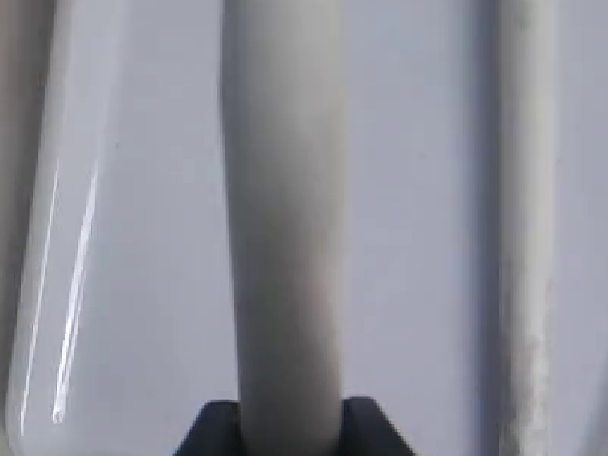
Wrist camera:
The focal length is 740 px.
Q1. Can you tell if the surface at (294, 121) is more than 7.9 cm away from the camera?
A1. yes

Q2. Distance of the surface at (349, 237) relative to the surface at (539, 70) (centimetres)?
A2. 7.1 cm

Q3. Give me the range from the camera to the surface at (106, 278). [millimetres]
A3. 233 mm

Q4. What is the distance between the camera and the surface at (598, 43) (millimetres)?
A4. 213 mm

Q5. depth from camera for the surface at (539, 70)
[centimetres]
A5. 21.5 cm

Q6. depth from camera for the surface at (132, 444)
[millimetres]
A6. 243 mm

